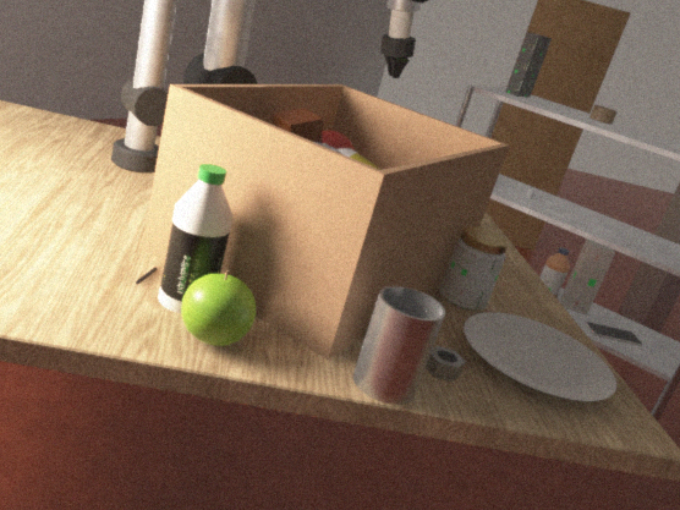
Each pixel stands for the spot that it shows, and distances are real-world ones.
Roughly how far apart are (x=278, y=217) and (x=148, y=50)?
0.484 metres

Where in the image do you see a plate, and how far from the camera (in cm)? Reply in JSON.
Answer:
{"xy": [539, 356], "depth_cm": 89.7}

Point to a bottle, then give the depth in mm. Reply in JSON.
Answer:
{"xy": [196, 236], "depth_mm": 722}

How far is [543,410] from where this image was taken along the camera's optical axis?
78.4cm

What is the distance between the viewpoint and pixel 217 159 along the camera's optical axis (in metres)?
0.780

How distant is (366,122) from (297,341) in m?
0.469

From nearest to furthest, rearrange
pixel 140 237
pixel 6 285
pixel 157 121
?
pixel 6 285, pixel 140 237, pixel 157 121

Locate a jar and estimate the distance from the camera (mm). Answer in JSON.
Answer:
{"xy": [473, 268], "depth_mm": 948}

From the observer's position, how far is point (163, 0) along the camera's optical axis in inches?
40.69

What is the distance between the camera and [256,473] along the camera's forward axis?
4.815 ft

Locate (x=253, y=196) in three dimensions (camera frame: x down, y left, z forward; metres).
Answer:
(-0.066, 0.098, 0.763)

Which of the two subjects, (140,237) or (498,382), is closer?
(498,382)

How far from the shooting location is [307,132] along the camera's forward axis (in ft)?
2.984

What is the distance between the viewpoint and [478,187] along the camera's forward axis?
3.166 feet

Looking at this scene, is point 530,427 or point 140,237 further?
point 140,237

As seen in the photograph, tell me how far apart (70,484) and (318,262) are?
86.8 centimetres

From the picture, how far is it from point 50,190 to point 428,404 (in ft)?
2.040

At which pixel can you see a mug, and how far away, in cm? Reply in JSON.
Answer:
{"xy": [398, 344], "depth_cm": 68.4}

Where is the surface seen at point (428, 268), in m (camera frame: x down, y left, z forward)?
(0.018, -0.120, 0.927)

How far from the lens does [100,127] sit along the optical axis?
1.301m

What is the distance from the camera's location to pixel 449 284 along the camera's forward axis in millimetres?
975
